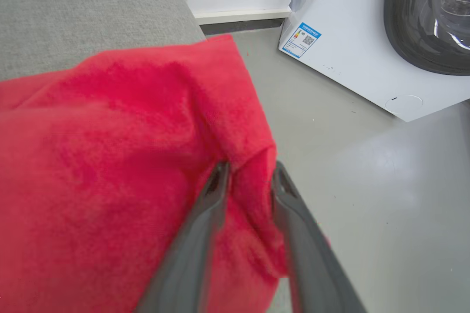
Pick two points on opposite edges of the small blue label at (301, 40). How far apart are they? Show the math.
Real span ≈ 9.7 cm
Edge pixels: (291, 54), (311, 28)
Span in pixels = √((311 - 291)² + (54 - 28)²) = 33 px
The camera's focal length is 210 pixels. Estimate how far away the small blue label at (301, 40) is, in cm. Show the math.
Distance = focal length · real span / span in pixels = 210 · 9.7 / 33 = 61.7 cm
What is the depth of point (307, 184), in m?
0.613
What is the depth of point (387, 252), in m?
0.636
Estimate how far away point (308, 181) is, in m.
0.617
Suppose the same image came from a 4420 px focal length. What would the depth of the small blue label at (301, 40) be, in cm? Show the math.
Distance = focal length · real span / span in pixels = 4420 · 9.7 / 33 = 1299.2 cm
